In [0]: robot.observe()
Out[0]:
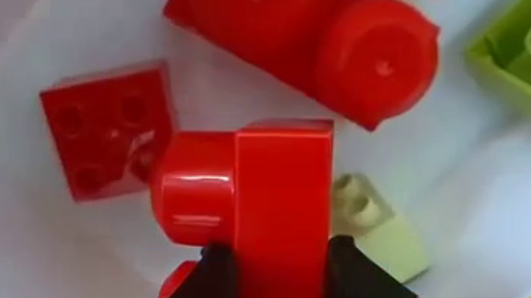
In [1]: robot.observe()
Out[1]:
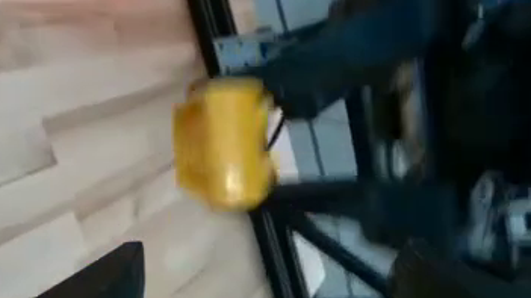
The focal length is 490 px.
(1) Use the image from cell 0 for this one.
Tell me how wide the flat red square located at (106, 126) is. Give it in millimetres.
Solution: ~32 millimetres
